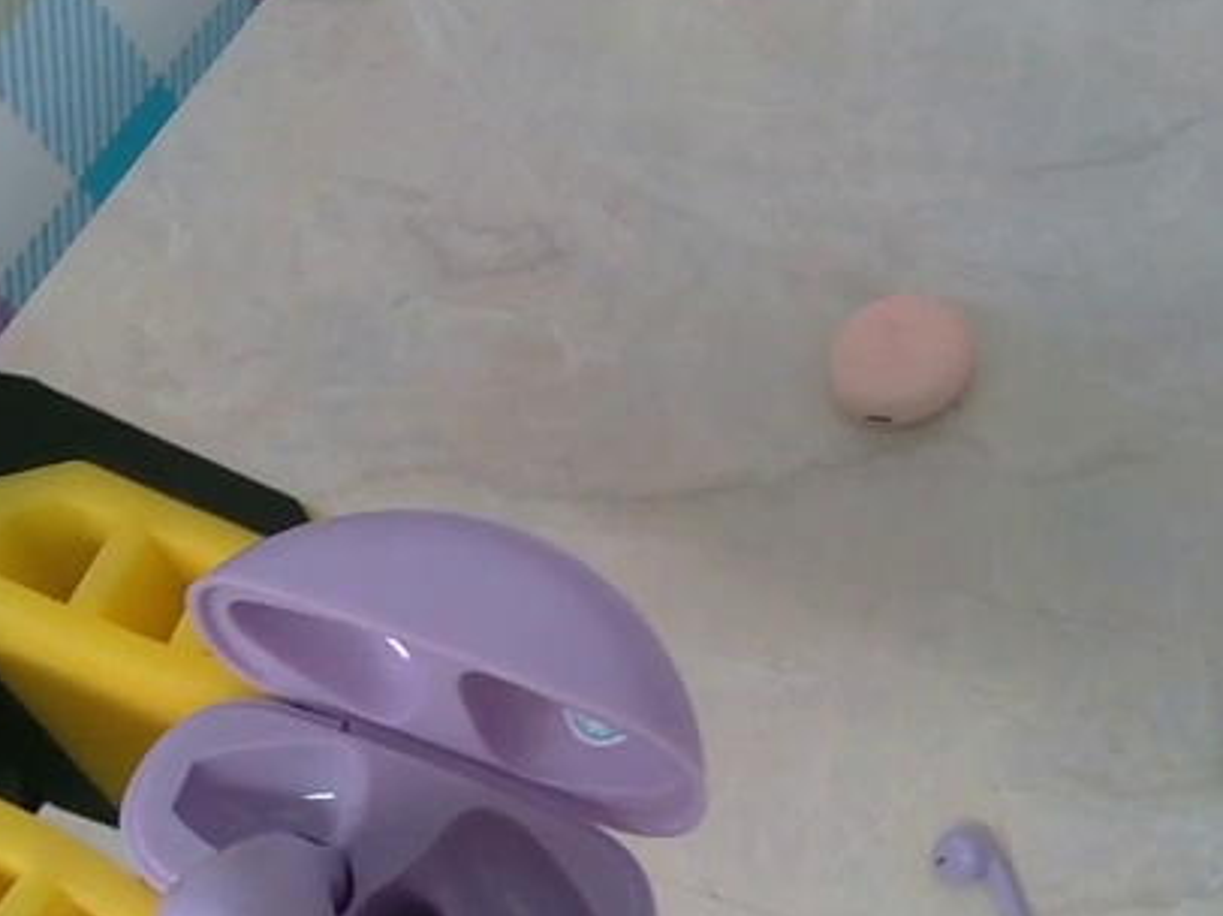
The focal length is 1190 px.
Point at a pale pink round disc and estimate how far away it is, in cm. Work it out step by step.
Pixel: (902, 354)
Opposite edges: (829, 360), (974, 360)
Size in the image = 974 - 829 = 145 px
Real size ~ 4.9 cm
Depth = focal length * real size / size in the image = 1190 * 4.9 / 145 = 40.2 cm
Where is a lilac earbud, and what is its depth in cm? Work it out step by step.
Pixel: (968, 857)
Opposite edges: (940, 837), (1023, 896)
Size in the image = sqrt((1023 - 940)**2 + (896 - 837)**2) = 102 px
Real size ~ 2.8 cm
Depth = focal length * real size / size in the image = 1190 * 2.8 / 102 = 32.7 cm
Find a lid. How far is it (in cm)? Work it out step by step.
Pixel: (447, 631)
Opposite edges: (246, 551), (698, 735)
Size in the image = sqrt((698 - 246)**2 + (735 - 551)**2) = 488 px
Real size ~ 4.0 cm
Depth = focal length * real size / size in the image = 1190 * 4.0 / 488 = 9.8 cm
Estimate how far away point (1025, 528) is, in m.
0.388
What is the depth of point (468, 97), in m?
0.601
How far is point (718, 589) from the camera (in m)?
0.424
